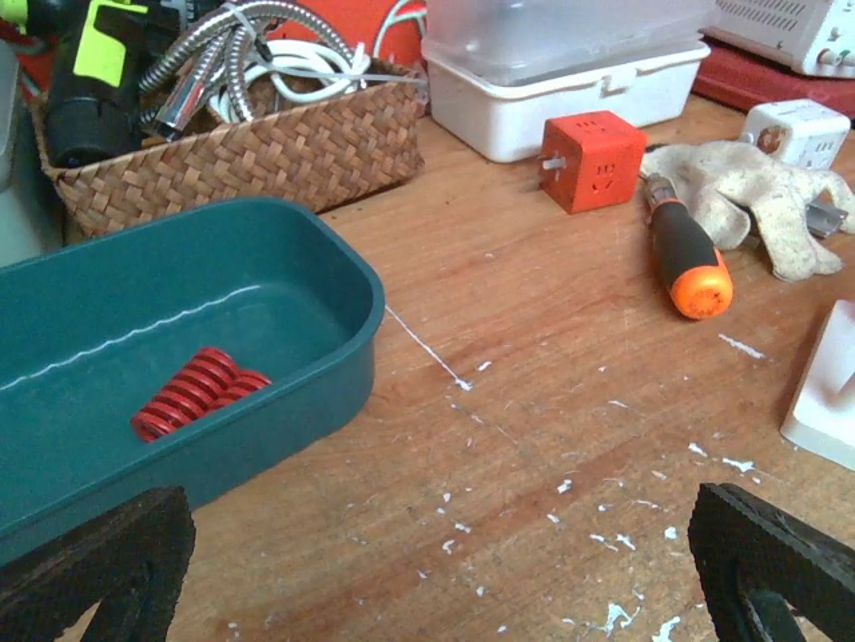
Can you tell whether the orange cube seen at x=592, y=154 is broader than 3 cm? Write 1 for yes and 0 for no.
Answer: 1
How much distance separates the camera from the orange cube seen at x=592, y=154 in cm?
Answer: Roughly 39.2 cm
distance from camera to the wicker basket seen at x=322, y=154 in cm?
Answer: Roughly 38.8 cm
What's the distance from my viewpoint to the white power supply seen at x=806, y=34 in cm?
Answer: Roughly 51.7 cm
